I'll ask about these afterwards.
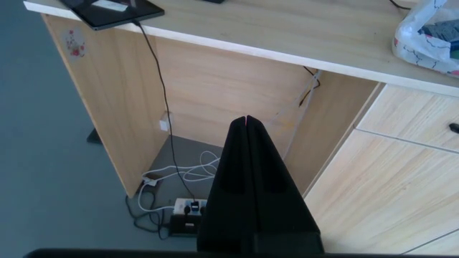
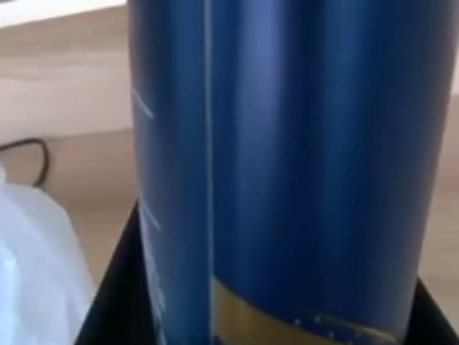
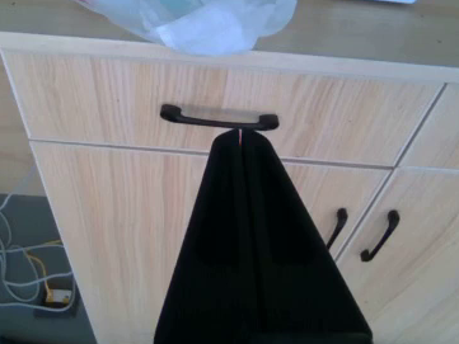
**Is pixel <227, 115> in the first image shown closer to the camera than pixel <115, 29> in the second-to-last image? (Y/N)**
N

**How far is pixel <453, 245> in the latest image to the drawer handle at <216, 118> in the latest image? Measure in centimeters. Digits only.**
41.1

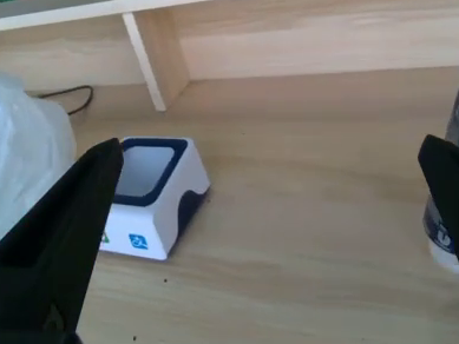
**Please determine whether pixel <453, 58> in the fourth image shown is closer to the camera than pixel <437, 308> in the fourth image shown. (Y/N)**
N

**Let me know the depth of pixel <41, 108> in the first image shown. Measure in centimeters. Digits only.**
159.9

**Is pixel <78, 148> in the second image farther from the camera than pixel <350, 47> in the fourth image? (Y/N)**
Y

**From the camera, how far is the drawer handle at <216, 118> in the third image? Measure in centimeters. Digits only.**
46.6

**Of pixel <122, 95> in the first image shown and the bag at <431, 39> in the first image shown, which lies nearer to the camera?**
bag at <431, 39> in the first image shown

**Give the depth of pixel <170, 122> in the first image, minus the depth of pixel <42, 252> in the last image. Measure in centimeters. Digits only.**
133.8

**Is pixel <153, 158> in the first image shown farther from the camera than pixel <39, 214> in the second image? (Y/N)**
Y

